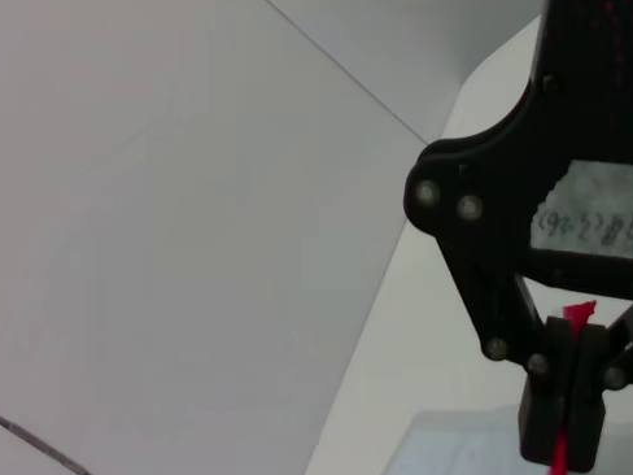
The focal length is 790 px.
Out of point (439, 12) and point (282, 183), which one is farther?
point (439, 12)

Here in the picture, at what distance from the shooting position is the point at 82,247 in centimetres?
48.7

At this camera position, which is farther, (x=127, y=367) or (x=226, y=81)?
(x=226, y=81)

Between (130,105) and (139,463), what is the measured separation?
23.9cm

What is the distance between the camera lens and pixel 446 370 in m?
0.441

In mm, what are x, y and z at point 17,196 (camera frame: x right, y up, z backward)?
(-178, 24, -475)

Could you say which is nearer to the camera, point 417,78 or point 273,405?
point 273,405

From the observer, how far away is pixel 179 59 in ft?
1.911

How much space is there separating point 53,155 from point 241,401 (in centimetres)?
19.8

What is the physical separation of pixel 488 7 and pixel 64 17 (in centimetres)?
41.2

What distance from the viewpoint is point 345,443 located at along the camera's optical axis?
0.493m

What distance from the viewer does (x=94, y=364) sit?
466 mm

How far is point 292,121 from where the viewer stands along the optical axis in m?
0.627

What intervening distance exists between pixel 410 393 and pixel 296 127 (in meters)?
0.253

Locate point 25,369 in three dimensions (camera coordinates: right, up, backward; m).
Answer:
(-0.163, -0.074, -0.441)

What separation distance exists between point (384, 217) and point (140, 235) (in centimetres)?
21.8

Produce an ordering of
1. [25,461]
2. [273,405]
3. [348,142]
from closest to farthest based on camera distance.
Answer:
[25,461], [273,405], [348,142]

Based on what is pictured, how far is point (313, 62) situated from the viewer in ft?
2.171

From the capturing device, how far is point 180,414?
48.7 cm

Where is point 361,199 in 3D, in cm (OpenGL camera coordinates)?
(3.6, 3.1, -64.2)

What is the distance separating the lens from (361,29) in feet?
2.329

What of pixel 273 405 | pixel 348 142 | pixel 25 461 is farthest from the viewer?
pixel 348 142

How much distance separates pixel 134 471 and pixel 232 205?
198 mm
